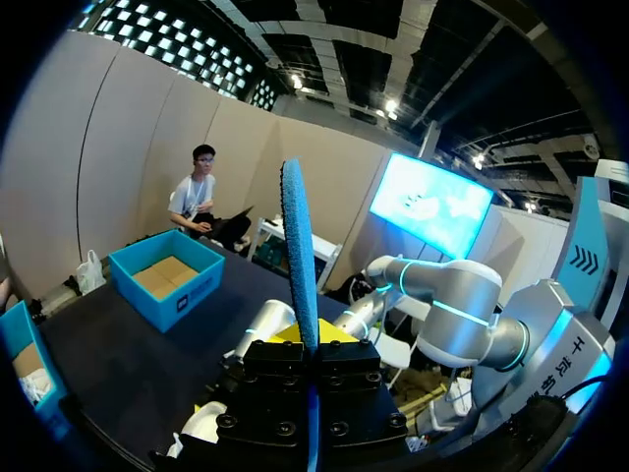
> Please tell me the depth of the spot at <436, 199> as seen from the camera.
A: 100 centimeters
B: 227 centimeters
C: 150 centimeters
C
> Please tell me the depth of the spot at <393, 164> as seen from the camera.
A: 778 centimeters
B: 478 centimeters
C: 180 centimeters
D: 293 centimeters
C
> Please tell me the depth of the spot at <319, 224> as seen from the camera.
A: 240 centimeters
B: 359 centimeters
A
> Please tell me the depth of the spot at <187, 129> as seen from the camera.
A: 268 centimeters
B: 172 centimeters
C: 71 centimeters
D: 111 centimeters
B
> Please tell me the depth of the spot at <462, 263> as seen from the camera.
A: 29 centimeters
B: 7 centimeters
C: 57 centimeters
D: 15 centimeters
A
